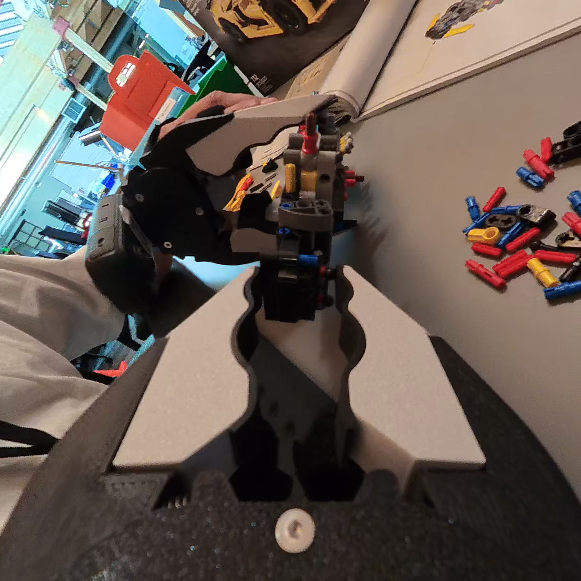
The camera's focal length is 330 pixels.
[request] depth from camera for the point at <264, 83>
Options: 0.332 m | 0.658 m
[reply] 0.658 m
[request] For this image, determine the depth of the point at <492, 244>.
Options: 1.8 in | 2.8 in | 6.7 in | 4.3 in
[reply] 6.7 in
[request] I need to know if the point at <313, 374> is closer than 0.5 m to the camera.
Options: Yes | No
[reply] Yes
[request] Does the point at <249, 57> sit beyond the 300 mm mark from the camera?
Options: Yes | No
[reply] Yes
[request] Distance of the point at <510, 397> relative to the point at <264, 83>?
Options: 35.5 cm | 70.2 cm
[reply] 70.2 cm
